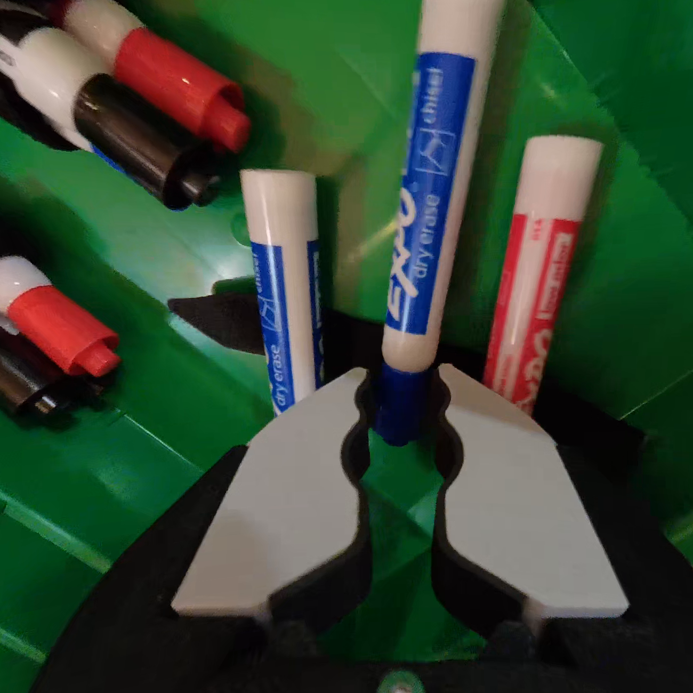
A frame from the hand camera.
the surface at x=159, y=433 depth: 7.1 in
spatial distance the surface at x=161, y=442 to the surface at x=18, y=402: 2.0 in
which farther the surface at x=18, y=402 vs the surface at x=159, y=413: the surface at x=159, y=413
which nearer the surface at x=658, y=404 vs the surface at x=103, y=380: the surface at x=658, y=404
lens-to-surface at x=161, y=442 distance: 7.1 in
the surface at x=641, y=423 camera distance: 5.0 in
